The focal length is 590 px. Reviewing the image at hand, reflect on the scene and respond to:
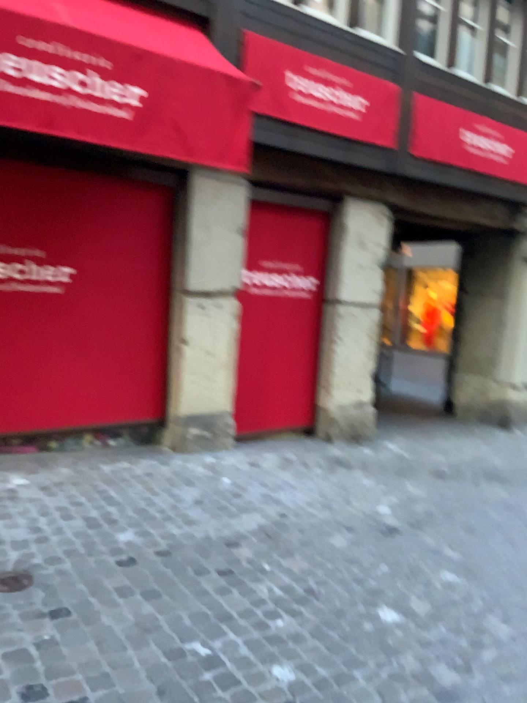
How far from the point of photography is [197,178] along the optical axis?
14.7ft

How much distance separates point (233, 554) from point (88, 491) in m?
1.10

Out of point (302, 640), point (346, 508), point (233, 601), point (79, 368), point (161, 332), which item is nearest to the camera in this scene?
point (302, 640)

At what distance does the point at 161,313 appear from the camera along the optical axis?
15.1 feet

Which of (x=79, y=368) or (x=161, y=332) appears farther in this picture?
(x=161, y=332)

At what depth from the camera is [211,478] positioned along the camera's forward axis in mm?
4102

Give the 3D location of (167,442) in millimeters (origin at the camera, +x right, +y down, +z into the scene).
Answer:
(-742, 768, 4602)

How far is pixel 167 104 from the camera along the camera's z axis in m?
3.42

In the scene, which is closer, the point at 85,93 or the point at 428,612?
the point at 428,612

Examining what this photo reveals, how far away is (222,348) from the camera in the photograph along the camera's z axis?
488cm

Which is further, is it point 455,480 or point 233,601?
point 455,480

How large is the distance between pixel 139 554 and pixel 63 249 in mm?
2251

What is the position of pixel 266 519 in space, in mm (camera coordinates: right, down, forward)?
(23, 1040, 3500)

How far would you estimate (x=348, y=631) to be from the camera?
7.93 ft

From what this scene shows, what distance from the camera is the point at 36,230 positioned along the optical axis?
13.0 ft

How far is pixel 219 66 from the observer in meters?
3.84

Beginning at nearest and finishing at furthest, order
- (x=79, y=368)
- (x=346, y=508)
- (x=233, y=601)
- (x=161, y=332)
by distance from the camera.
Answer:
(x=233, y=601)
(x=346, y=508)
(x=79, y=368)
(x=161, y=332)

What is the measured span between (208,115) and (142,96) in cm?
47

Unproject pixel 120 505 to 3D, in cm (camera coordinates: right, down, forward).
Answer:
(-82, 94, 342)

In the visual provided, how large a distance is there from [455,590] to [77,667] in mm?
1825

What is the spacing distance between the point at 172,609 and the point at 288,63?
13.5 feet

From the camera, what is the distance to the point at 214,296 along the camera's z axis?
186 inches

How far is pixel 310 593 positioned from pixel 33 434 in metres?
2.43
